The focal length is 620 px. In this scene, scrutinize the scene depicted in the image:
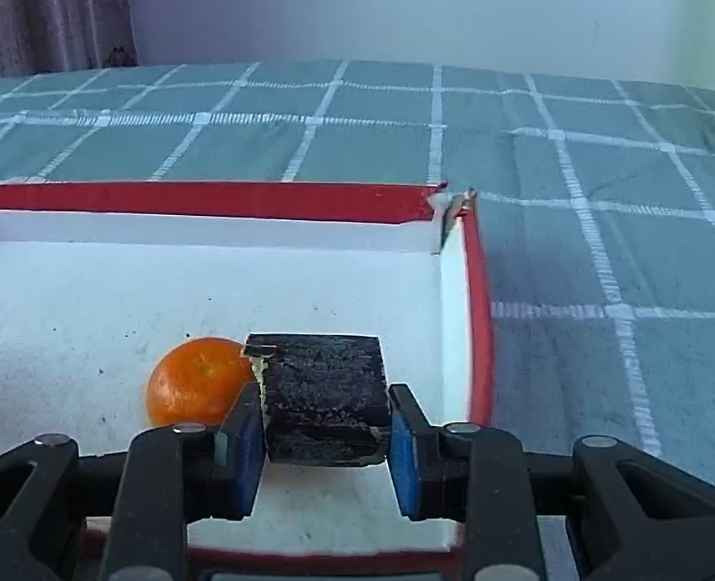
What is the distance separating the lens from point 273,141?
1.430ft

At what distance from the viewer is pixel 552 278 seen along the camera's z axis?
0.296 m

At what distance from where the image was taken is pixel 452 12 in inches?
39.36

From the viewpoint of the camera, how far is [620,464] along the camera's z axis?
85 mm

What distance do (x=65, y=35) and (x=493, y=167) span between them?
1.120 meters

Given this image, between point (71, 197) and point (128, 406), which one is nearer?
point (128, 406)

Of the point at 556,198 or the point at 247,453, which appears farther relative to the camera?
the point at 556,198

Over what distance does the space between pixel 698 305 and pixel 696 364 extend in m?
0.046

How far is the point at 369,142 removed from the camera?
1.411ft

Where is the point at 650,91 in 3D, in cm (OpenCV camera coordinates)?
(29.3, -19.3, 54.9)

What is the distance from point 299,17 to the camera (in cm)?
111.3

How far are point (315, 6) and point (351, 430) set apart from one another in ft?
3.651

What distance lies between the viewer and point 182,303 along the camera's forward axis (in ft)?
0.913

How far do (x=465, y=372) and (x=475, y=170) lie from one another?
0.680 ft

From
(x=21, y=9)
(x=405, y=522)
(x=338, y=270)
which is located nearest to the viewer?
(x=405, y=522)

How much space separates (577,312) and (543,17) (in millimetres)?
842

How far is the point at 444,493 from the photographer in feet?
0.311

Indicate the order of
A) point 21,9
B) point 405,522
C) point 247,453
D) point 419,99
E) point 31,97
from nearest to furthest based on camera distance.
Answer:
point 247,453
point 405,522
point 419,99
point 31,97
point 21,9

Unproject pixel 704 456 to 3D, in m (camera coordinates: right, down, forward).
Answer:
(0.130, 0.064, 0.203)

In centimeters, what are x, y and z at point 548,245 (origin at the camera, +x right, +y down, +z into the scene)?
(10.1, -2.3, 32.0)

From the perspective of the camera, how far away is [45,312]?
0.271m

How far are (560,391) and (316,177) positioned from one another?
0.218 metres
